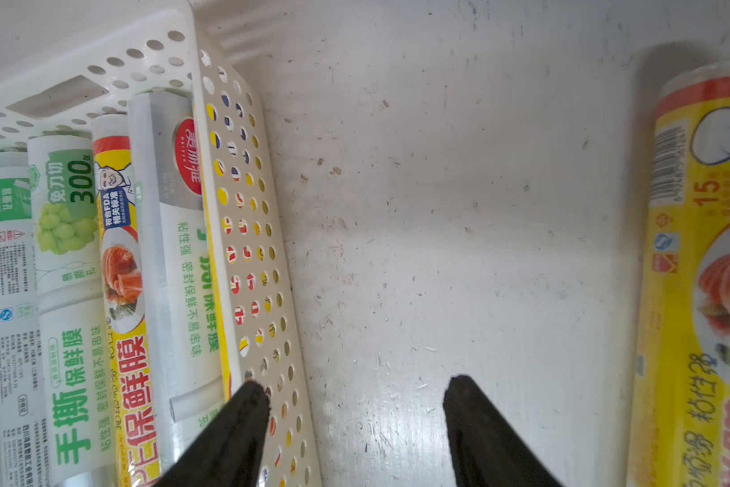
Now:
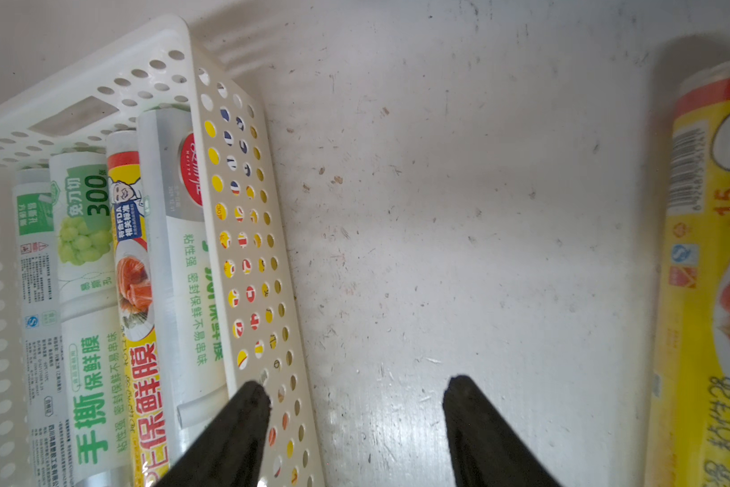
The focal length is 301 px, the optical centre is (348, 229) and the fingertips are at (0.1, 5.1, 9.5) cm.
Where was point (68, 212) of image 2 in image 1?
[48, 198]
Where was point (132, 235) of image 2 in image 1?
[121, 223]
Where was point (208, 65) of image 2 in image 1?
[210, 48]
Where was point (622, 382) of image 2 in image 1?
[608, 364]
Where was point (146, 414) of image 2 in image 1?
[134, 409]
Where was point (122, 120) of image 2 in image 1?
[111, 103]
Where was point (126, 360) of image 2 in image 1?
[112, 354]
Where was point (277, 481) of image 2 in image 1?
[277, 471]
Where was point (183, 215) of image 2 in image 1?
[178, 202]
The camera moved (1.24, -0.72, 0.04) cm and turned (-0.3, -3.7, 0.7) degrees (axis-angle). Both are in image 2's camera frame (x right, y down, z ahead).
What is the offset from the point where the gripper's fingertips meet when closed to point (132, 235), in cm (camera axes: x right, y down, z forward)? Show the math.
Same point in image 1: (121, 223)
Lens distortion: small
Without the rotation = (121, 223) rotated by (0.3, 3.7, -0.7) degrees = (150, 224)
Parallax in x = 150 - 132 = 18 px
Pixels from centre = 150 - 348 = -198 px
Depth = (focal length * move right - pixels from centre * move ahead) / parallax = (301 * 1.24 - (-198) * 0.04) / 18 = (373.24 - (-7.92)) / 18 = 381.16 / 18 = 21.2 cm
Right of the camera = (x - centre x) * depth / focal length = (132 - 348) * 21.2 / 301 = -15.2 cm
Down from the camera = (y - centre y) * depth / focal length = (235 - 229) * 21.2 / 301 = 0.4 cm
From the fingertips = (right, down, depth) - fingertips = (-15.2, 0.4, 21.2) - (0.1, 5.1, 9.5) = (-15.3, -4.7, 11.7) cm
Is that point where the fingertips would close? no
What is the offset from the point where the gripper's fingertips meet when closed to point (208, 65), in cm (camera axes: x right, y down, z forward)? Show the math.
Same point in image 1: (210, 48)
Lens distortion: small
Without the rotation = (210, 48) rotated by (0.3, 3.7, -0.7) degrees = (230, 52)
Parallax in x = 230 - 208 = 22 px
Pixels from centre = 230 - 348 = -118 px
Depth = (focal length * move right - pixels from centre * move ahead) / parallax = (301 * 1.24 - (-118) * 0.04) / 22 = (373.24 - (-4.72)) / 22 = 377.96 / 22 = 17.2 cm
Right of the camera: about -8.0 cm
Down from the camera: about -8.7 cm
From the fingertips = (right, down, depth) - fingertips = (-8.0, -8.7, 17.2) - (0.1, 5.1, 9.5) = (-8.1, -13.8, 7.7) cm
Is that point where the fingertips would close? no
